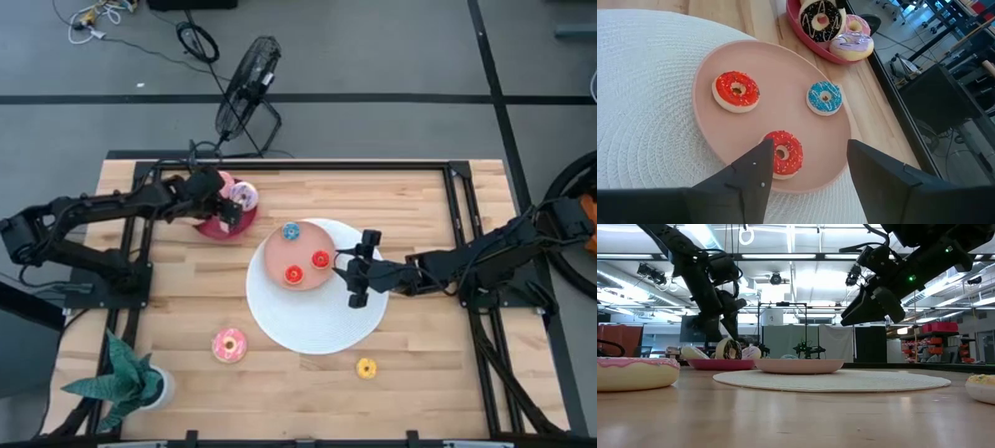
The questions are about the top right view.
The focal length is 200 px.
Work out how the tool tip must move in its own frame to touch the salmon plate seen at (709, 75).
left by 9.8 centimetres / up by 2.1 centimetres / forward by 11.2 centimetres
